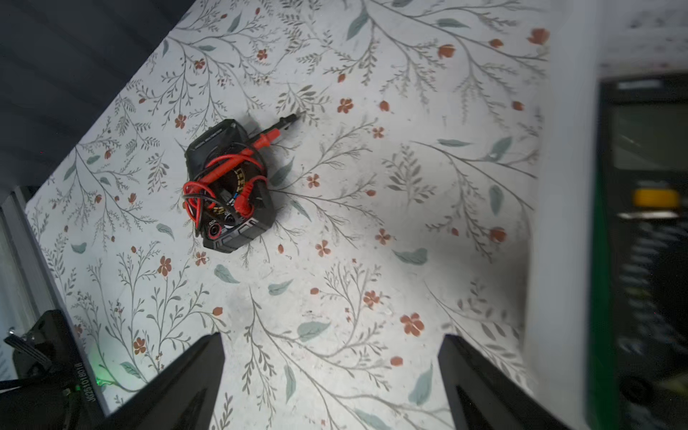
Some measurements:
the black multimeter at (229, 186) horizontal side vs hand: left
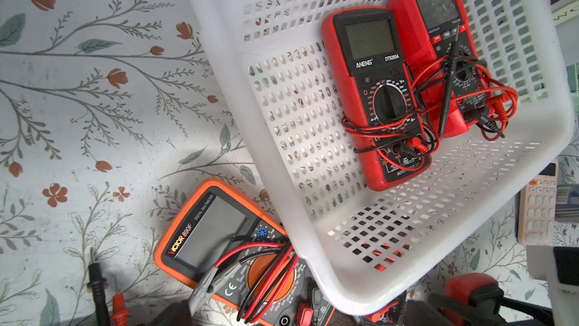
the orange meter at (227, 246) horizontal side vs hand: left
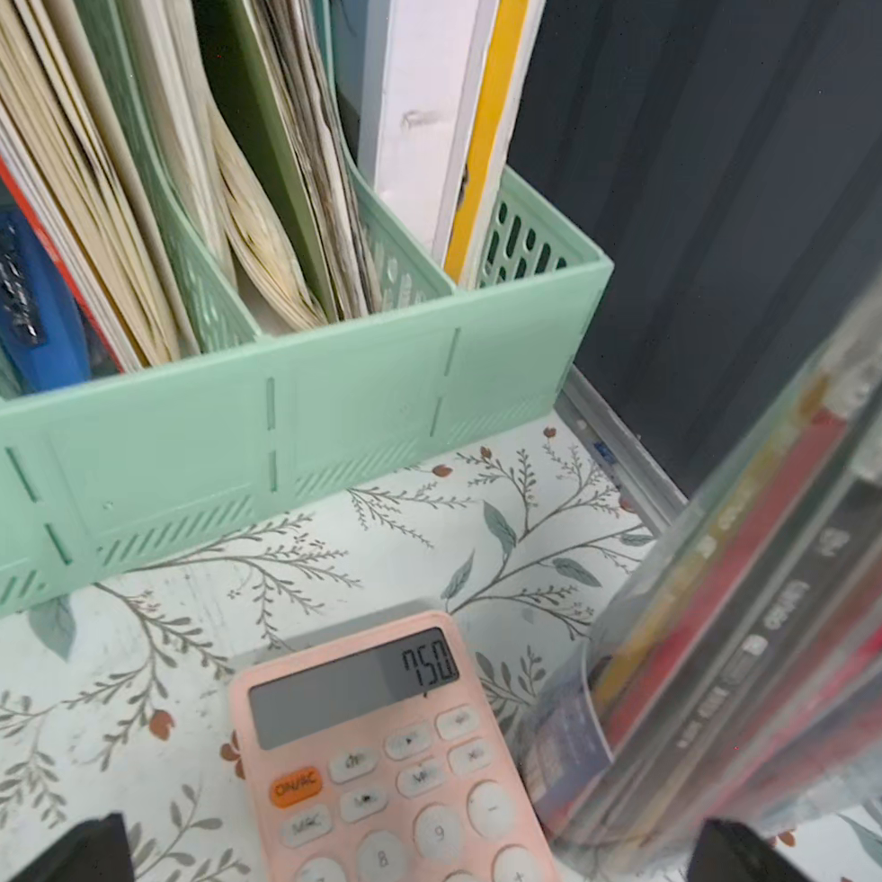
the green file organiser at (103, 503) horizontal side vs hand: left
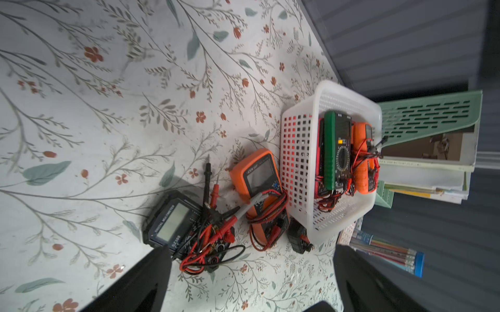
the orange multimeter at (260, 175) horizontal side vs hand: right
